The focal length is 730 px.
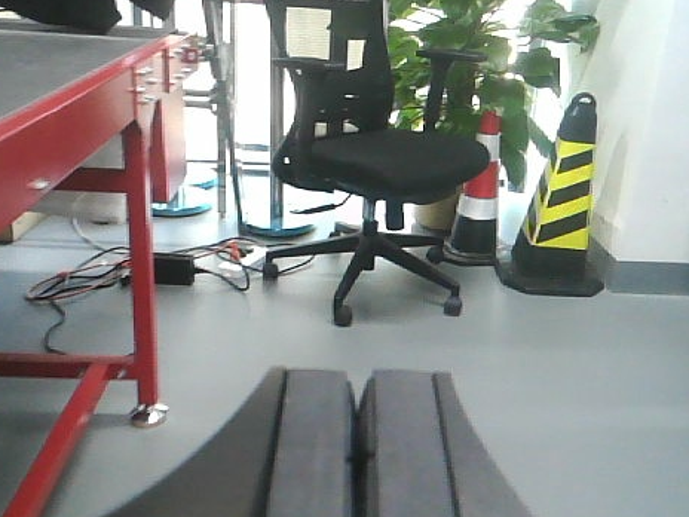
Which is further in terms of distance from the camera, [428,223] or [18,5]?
[428,223]

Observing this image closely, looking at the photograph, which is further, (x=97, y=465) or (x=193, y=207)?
(x=193, y=207)

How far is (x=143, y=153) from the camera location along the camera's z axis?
140.0cm

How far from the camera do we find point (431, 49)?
2.34m

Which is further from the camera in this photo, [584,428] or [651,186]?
[651,186]

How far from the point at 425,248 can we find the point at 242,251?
0.66 meters

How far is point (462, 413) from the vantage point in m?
0.11

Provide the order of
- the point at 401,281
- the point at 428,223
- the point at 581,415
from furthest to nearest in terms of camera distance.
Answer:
1. the point at 428,223
2. the point at 401,281
3. the point at 581,415

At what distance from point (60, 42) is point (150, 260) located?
45.4cm

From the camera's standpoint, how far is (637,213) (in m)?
2.31

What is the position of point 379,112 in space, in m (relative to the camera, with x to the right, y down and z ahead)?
(0.113, -0.481, 2.408)

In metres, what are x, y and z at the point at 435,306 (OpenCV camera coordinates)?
(0.281, 0.148, 2.263)

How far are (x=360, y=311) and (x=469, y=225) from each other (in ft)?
2.03

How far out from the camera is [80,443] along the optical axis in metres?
1.55

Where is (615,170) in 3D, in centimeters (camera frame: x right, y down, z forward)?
(88.2, -28.9, 240.6)

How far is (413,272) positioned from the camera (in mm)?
2279

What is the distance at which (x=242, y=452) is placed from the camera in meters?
0.09

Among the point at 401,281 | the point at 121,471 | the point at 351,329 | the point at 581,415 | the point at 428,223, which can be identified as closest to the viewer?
the point at 121,471

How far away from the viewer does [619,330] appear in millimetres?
2149

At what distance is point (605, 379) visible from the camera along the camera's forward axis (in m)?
1.88

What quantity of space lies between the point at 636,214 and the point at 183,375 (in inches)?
57.74

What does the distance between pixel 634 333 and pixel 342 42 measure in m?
1.31

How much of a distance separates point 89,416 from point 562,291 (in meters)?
1.51
